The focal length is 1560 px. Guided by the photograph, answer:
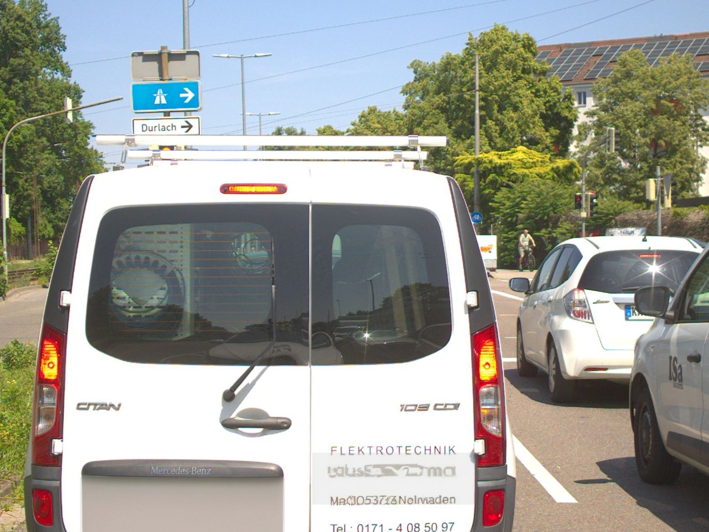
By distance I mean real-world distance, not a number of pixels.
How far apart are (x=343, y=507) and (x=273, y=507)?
0.23 m

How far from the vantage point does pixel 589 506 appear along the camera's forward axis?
903 cm

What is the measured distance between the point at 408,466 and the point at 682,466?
4.47m

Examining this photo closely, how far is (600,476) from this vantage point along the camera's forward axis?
10098 millimetres

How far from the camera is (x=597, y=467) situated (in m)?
10.4

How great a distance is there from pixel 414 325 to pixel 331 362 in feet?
2.62

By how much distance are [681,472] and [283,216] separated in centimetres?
484

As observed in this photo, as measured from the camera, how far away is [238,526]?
530 centimetres

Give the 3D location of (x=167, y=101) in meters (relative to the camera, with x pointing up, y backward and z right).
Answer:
(2.83, -27.05, -3.25)

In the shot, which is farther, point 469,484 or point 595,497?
point 595,497

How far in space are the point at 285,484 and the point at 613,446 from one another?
6.70 m

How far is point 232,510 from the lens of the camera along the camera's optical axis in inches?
206

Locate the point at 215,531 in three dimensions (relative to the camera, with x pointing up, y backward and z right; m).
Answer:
(-0.88, -5.23, -0.46)

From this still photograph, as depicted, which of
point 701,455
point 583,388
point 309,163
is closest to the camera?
point 309,163

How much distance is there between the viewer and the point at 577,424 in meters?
12.8

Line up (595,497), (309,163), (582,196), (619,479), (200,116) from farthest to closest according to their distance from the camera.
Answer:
(582,196)
(200,116)
(619,479)
(595,497)
(309,163)

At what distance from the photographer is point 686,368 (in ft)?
29.1

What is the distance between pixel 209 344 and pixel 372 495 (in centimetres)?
116

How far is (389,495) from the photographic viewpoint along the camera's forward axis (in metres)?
5.27

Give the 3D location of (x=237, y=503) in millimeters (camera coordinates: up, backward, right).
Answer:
(-798, -5297, -396)

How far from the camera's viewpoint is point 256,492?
522 centimetres

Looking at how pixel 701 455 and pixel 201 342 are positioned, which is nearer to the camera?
pixel 201 342

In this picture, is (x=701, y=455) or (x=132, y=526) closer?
(x=132, y=526)
